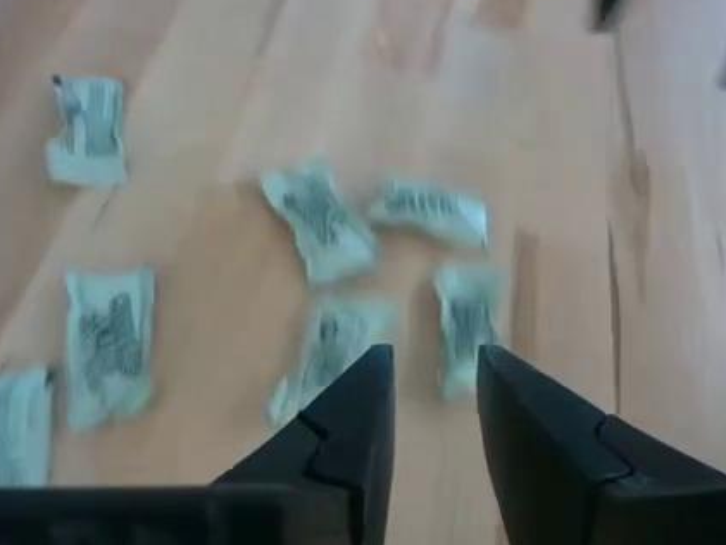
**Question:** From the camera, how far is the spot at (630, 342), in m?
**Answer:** Roughly 0.222 m from the viewpoint.

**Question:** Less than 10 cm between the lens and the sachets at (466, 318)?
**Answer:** nope

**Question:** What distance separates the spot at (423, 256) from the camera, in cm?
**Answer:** 23.1 cm.

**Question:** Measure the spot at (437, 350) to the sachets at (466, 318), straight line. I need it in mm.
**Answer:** About 17 mm apart.

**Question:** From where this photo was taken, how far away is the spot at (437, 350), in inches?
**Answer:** I'd estimate 8.3 in.

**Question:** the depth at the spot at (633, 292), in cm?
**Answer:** It's about 23.4 cm away.

